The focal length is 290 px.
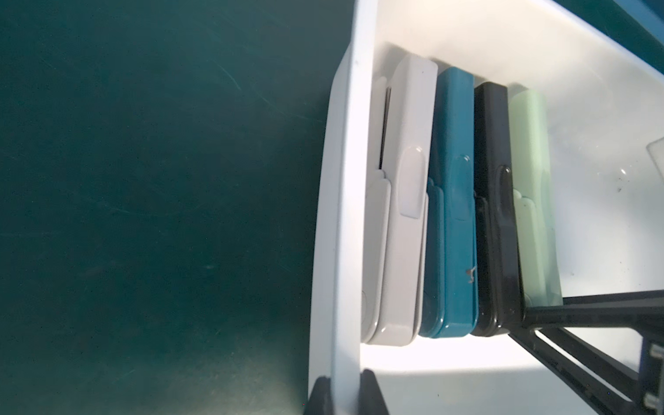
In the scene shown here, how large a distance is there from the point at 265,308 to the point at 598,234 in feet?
0.90

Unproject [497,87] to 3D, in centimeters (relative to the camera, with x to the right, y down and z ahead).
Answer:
(9.2, -6.3, 15.8)

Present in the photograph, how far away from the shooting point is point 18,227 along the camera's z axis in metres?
0.12

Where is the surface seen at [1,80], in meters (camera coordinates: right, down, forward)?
(-0.134, -0.049, 0.123)

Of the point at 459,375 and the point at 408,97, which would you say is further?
the point at 459,375

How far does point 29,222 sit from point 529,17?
0.752ft

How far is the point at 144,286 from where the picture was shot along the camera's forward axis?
0.445 ft

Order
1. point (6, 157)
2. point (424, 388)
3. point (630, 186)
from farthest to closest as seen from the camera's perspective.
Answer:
point (630, 186), point (424, 388), point (6, 157)

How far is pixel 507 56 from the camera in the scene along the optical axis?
148mm

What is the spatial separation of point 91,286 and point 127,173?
4.7cm

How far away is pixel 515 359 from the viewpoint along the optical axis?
19.8 cm

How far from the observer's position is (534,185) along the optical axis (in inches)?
6.29

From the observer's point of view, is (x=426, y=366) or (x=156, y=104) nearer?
(x=156, y=104)

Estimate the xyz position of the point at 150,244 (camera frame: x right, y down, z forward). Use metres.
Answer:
(-0.082, 0.016, 0.138)

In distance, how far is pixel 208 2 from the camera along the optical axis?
0.15 m

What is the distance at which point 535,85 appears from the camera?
16.6 cm

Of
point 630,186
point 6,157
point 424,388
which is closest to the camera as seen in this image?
point 6,157

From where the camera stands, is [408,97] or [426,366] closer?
[408,97]

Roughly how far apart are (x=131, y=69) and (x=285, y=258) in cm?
11.2

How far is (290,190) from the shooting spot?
0.16 meters

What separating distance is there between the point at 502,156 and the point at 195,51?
16.9cm

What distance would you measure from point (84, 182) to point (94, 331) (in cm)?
5.9

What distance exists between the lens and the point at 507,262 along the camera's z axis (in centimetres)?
15.2
